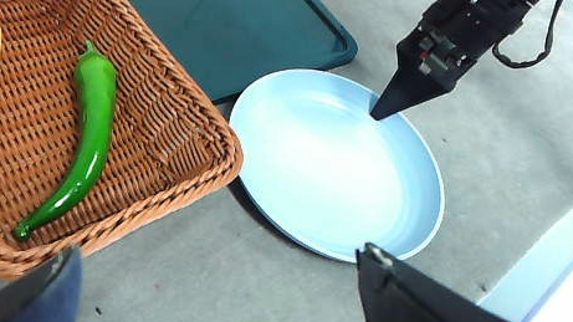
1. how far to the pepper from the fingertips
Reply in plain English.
Something like 296 mm.
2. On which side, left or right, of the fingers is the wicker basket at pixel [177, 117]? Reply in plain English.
left
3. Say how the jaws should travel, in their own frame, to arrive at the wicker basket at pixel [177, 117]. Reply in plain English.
It's 35 mm left, 56 mm down and 306 mm forward.
